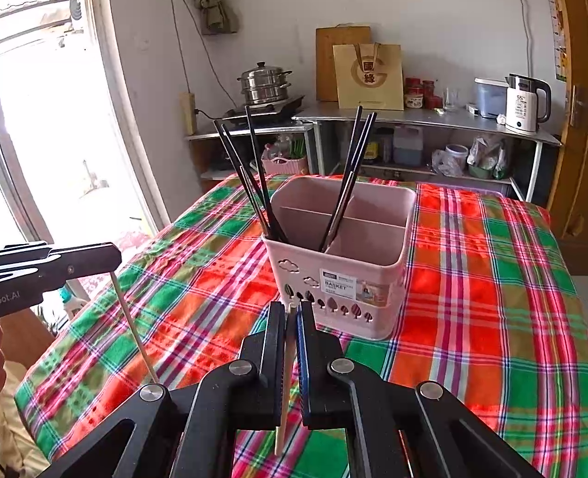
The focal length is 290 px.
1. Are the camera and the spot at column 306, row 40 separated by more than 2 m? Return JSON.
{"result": false}
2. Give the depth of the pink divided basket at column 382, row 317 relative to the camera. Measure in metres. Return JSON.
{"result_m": 0.283}
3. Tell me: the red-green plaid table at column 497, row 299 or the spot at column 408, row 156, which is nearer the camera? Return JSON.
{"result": "red-green plaid table at column 497, row 299"}
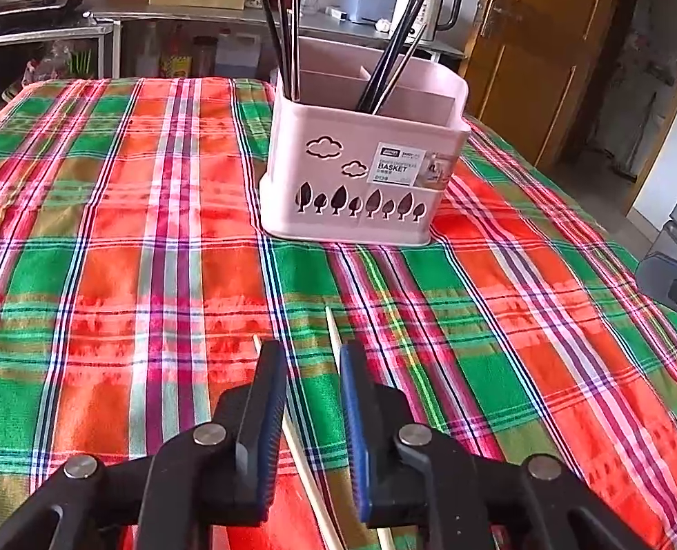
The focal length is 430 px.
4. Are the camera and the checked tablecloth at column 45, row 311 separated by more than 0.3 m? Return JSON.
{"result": false}
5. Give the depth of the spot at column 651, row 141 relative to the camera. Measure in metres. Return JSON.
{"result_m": 3.013}
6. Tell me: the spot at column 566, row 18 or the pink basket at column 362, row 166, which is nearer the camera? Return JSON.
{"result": "pink basket at column 362, row 166"}
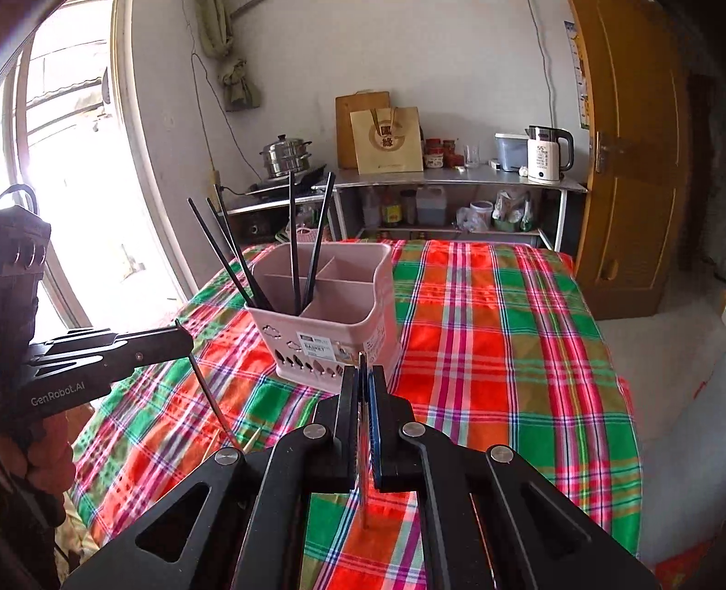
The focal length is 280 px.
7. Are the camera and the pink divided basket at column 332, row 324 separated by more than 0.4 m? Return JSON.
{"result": false}
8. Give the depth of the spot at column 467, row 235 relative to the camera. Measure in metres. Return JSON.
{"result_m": 1.415}
